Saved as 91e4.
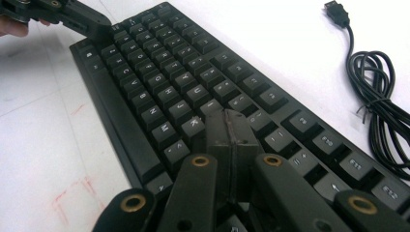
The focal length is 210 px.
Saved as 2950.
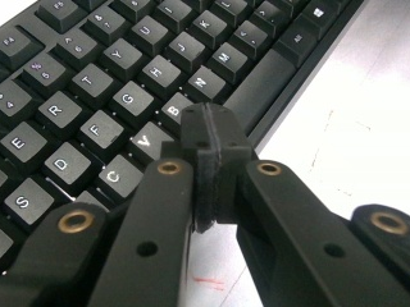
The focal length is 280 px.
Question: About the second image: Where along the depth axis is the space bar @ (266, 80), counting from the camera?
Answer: approximately 0.134 meters

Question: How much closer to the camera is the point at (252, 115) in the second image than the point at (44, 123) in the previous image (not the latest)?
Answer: 0.061 meters

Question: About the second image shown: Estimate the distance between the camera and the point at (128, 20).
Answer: approximately 0.134 meters

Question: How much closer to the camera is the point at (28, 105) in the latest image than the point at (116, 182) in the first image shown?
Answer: 0.041 meters

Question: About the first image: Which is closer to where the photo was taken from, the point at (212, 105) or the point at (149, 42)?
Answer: the point at (212, 105)

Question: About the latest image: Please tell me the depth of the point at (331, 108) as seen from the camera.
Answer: approximately 0.157 meters

